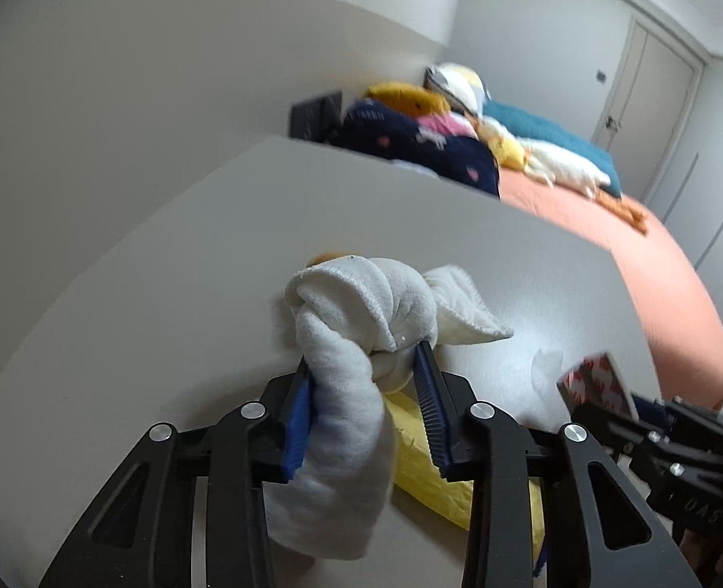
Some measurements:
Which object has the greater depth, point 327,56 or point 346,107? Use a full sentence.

In this photo, of point 327,56 and point 346,107, the more distant one is point 346,107.

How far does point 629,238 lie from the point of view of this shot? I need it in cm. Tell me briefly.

Along the camera's viewing axis, point 629,238 is 104.5 centimetres out.

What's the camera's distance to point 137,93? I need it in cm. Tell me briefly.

By my estimate, point 137,93 is 15.6 centimetres from the camera.

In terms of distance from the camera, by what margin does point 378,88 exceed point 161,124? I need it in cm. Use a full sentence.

From the camera, point 378,88 is more distant than point 161,124 by 39.9 centimetres.

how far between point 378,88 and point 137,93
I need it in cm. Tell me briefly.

The 3D distance between point 378,88 and point 137,93 comes to 58.0 centimetres.

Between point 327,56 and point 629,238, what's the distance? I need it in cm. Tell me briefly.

distance from point 327,56 to point 629,238 is roughly 146.7 centimetres

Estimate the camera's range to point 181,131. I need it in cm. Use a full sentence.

From the viewpoint of this photo, point 181,131 is 22.5 centimetres away.

